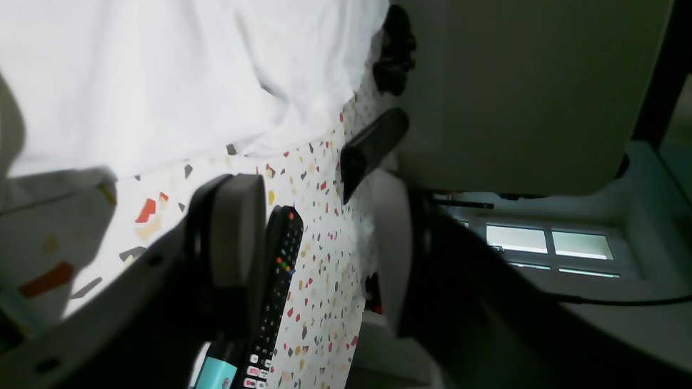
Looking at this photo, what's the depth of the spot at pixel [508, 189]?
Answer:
0.95 m
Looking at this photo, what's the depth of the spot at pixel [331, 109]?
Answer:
0.44 m
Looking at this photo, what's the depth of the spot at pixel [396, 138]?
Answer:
0.77 m
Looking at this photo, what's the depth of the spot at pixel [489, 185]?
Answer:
0.96 m
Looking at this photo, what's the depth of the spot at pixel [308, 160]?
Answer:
0.42 m
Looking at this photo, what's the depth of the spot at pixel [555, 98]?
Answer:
0.83 m
